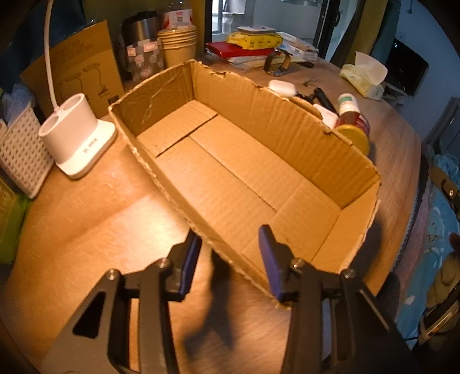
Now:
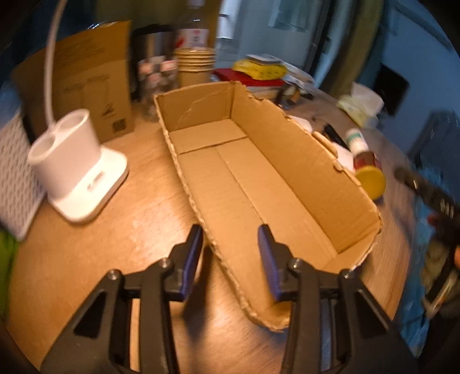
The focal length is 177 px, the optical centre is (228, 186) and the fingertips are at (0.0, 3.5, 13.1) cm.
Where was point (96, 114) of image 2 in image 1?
[94, 94]
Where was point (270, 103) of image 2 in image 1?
[236, 74]
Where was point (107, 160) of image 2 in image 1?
[101, 129]
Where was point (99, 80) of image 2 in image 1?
[92, 68]
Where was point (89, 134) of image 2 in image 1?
[86, 110]
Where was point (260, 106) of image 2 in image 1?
[224, 79]
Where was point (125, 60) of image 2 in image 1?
[111, 49]
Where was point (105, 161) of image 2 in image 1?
[99, 130]
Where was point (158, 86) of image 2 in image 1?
[144, 64]
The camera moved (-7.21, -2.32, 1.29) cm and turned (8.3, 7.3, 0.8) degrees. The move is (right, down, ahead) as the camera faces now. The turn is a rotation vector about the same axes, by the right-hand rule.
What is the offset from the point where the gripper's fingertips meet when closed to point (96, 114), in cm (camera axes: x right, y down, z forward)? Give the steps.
Match in image 1: (94, 94)
Lens distortion: too large to triangulate
Depth by eye ≈ 18.1 cm
Right of the camera ≈ -18.6 cm
Down from the camera ≈ -10.1 cm
From the fingertips = (right, down, depth) − fingertips = (-18.6, -10.1, 18.1) − (0.0, 3.5, 13.1) = (-18.6, -13.6, 5.0) cm
Between the fingers? no
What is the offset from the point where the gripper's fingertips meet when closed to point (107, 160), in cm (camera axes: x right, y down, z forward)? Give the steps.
Match in image 1: (101, 129)
Lens distortion: too large to triangulate
Depth by eye ≈ 18.0 cm
Right of the camera ≈ -15.0 cm
Down from the camera ≈ -3.2 cm
From the fingertips = (right, down, depth) − fingertips = (-15.0, -3.2, 18.0) − (0.0, 3.5, 13.1) = (-15.0, -6.7, 4.9) cm
Between the fingers? no
